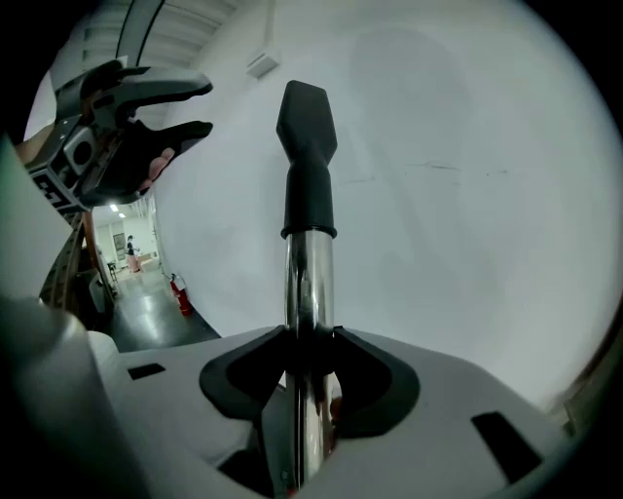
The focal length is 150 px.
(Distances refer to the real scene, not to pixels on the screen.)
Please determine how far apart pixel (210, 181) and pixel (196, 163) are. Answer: Around 0.218 meters.
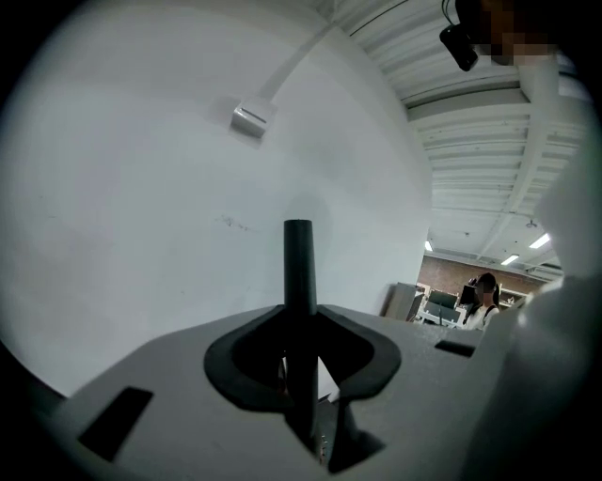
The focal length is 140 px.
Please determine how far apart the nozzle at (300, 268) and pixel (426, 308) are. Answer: Around 4.187 meters.
